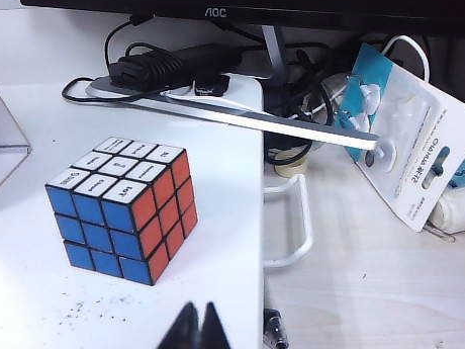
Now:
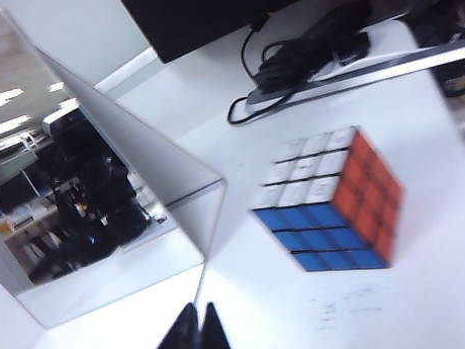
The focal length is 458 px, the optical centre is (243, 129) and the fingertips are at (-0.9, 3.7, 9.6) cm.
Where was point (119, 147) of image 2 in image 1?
out of view
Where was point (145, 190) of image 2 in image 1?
out of view
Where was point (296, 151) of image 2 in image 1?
[118, 148]
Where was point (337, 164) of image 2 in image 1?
[151, 174]
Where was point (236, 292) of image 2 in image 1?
out of view
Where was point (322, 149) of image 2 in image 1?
[143, 156]
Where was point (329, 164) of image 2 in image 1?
[143, 171]
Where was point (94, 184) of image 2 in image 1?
out of view
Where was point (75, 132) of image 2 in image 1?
out of view
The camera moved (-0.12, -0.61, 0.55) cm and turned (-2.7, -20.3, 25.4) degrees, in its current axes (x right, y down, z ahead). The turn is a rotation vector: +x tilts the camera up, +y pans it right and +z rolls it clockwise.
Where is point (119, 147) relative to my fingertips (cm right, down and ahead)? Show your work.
Same point in image 1: out of view, so can't triangulate
Estimated depth ~ 33.2 cm
Right of the camera = (x - centre x) * depth / focal length = (119 - 243) * 33.2 / 458 = -9.0 cm
Down from the camera = (y - centre y) * depth / focal length = (147 - 129) * 33.2 / 458 = 1.3 cm
Offset = (right, down, depth) - fingertips = (-9.0, 1.3, 33.2) - (-0.9, 3.7, 9.6) = (-8.1, -2.4, 23.6) cm
If I closed now, would that point be between the fingertips? no
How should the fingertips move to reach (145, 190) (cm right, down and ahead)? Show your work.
Same point in image 1: out of view, so can't triangulate
Estimated depth ~ 33.6 cm
Right of the camera = (x - centre x) * depth / focal length = (145 - 243) * 33.6 / 458 = -7.2 cm
Down from the camera = (y - centre y) * depth / focal length = (190 - 129) * 33.6 / 458 = 4.5 cm
Offset = (right, down, depth) - fingertips = (-7.2, 4.5, 33.6) - (-0.9, 3.7, 9.6) = (-6.3, 0.8, 24.0) cm
If I closed now, would that point be between the fingertips? no
